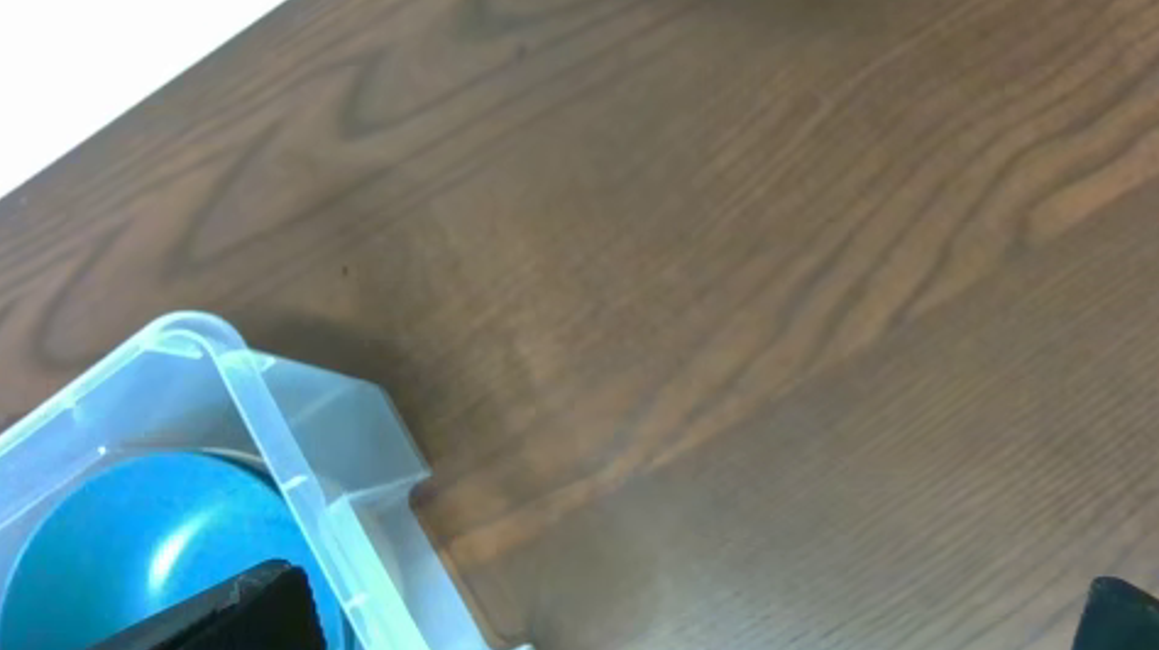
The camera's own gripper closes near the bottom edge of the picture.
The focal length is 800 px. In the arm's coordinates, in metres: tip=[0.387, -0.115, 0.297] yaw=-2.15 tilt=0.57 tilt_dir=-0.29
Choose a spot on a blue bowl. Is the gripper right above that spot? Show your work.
Blue bowl: pixel (172, 521)
Going straight down, the gripper lands at: (795, 488)
Error right in the image ≈ -0.303 m
Error up in the image ≈ -0.020 m
Image right, in the arm's axes = (cos(yaw), sin(yaw)) = (cos(-2.15), sin(-2.15)) = (-0.547, -0.837)
Image up, in the arm's axes = (-sin(yaw), cos(yaw)) = (0.837, -0.547)
Move = error right * image right + error up * image up = -0.303 * (-0.547, -0.837) + (-0.020) * (0.837, -0.547) = (0.149, 0.265) m
Goal = tip + move = (0.387, -0.115) + (0.149, 0.265) = (0.536, 0.150) m
Length of the move = sqrt(0.149^2 + 0.265^2) = 0.304 m
Lined up (within 0.02 m)? 0.304 >= 0.02, so no
